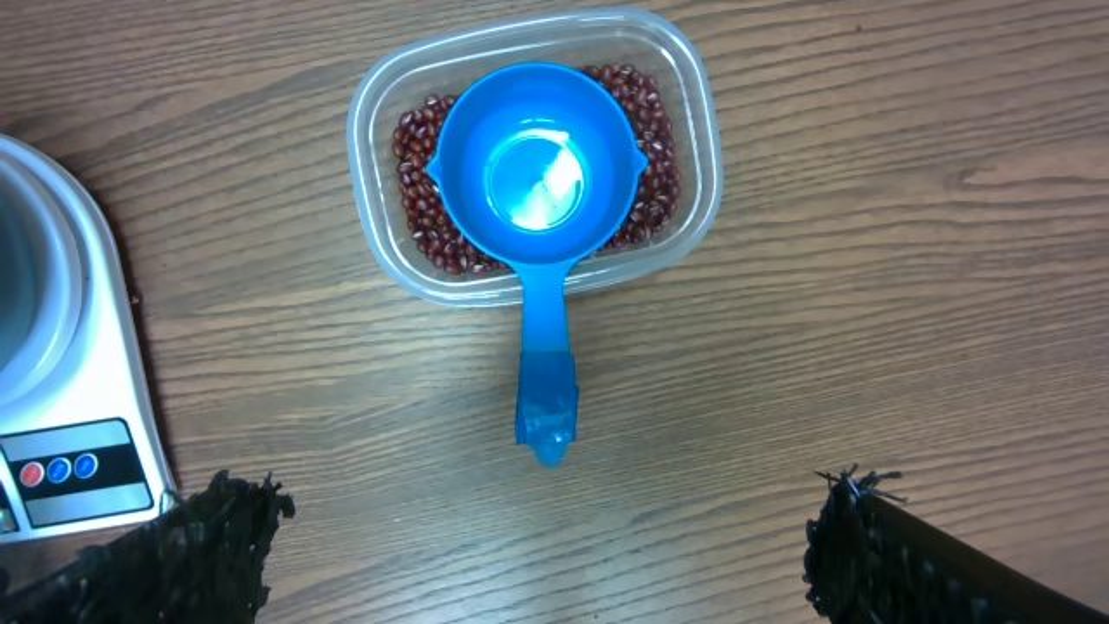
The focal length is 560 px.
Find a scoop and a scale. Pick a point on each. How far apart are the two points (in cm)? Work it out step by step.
Scoop: pixel (538, 165), depth ~ 27.5 cm
Scale: pixel (87, 479), depth ~ 30.1 cm
Gap in the image plane ~ 29.3 cm
Depth gap = 30.1 - 27.5 = 2.6 cm
Distance = sqrt(gap in the image plane**2 + depth gap**2) = sqrt(29.3**2 + 2.6**2) = 29.4 cm
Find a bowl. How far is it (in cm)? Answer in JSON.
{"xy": [607, 35], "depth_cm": 24.2}
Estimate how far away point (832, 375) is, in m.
0.33
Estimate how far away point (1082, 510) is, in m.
0.34
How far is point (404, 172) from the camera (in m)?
0.27
